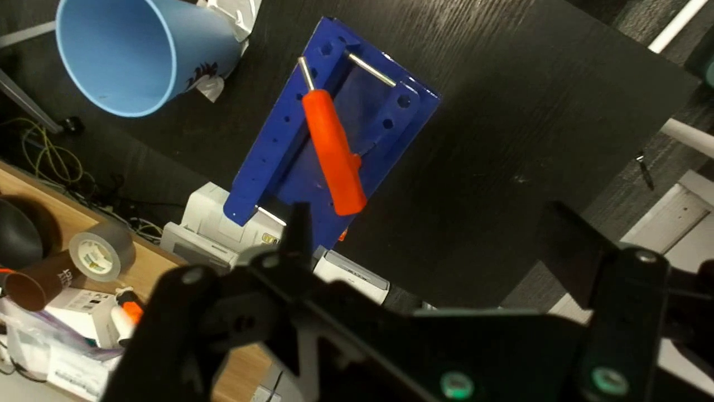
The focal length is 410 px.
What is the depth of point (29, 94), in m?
1.621
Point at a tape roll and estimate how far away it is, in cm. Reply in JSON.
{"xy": [99, 254], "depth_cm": 84.4}
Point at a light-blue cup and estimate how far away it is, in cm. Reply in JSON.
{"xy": [117, 55], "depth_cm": 32.6}
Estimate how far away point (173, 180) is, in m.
1.641
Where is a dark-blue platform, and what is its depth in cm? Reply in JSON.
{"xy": [274, 144], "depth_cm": 33.9}
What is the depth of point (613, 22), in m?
1.145
